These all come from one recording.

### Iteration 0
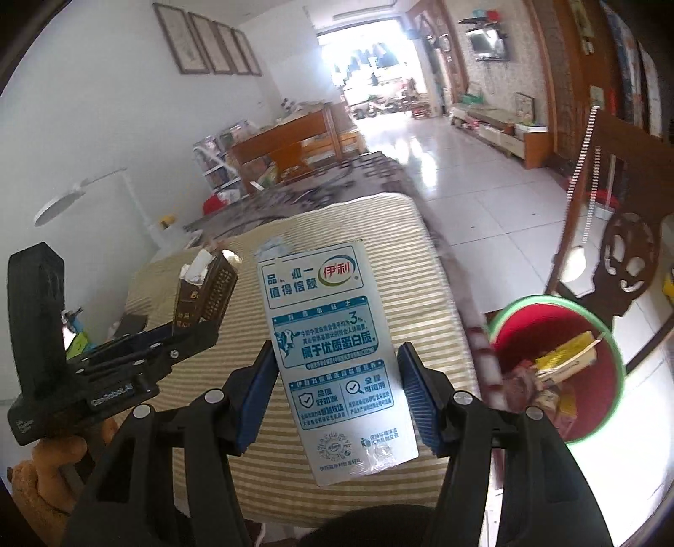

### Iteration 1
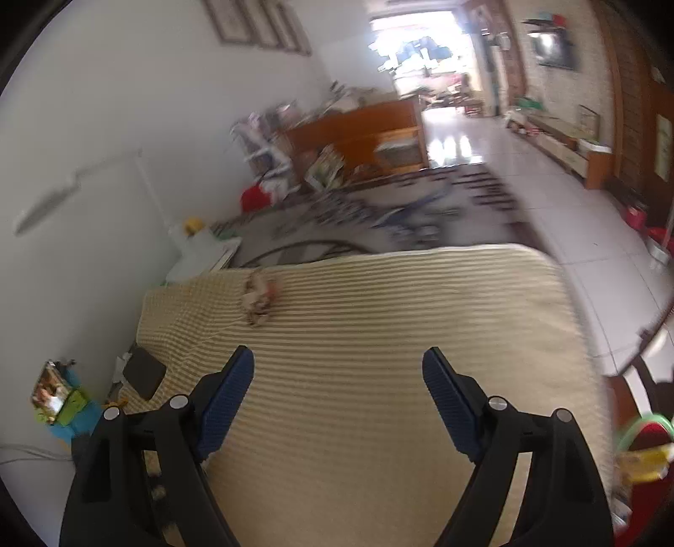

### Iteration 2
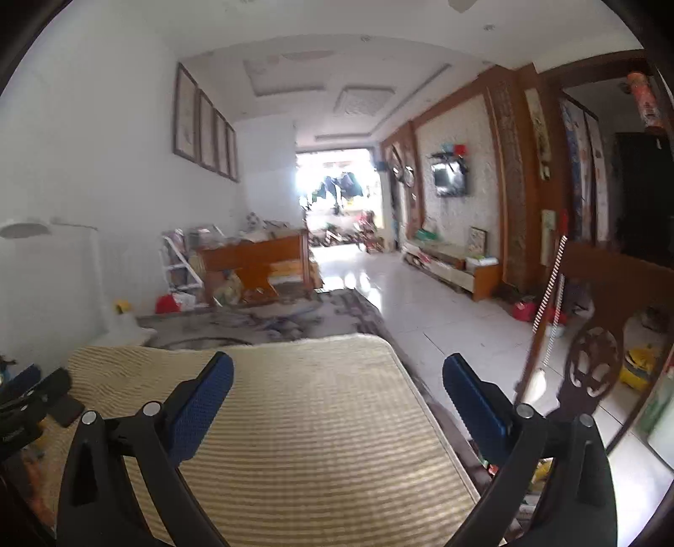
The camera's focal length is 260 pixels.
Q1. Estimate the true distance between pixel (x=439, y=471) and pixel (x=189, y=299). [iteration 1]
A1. Around 0.51 m.

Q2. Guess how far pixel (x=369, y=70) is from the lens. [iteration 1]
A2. Around 2.58 m.

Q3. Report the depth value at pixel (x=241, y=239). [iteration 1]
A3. Around 0.63 m.

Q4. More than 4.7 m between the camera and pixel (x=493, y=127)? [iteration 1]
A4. No.

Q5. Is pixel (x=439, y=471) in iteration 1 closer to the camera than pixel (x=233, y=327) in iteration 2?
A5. Yes.

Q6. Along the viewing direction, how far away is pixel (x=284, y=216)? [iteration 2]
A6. Around 3.71 m.

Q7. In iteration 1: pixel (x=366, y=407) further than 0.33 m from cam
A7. No.

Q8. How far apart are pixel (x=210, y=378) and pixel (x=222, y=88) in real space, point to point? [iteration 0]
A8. Around 2.19 m.

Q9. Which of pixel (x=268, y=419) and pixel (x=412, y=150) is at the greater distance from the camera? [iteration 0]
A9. Pixel (x=412, y=150).

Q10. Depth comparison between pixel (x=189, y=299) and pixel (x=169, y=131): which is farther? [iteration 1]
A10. Pixel (x=169, y=131).

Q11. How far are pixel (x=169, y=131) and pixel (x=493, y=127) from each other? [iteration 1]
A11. Around 4.08 m.

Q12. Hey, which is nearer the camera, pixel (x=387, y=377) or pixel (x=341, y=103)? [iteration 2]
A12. Pixel (x=387, y=377).

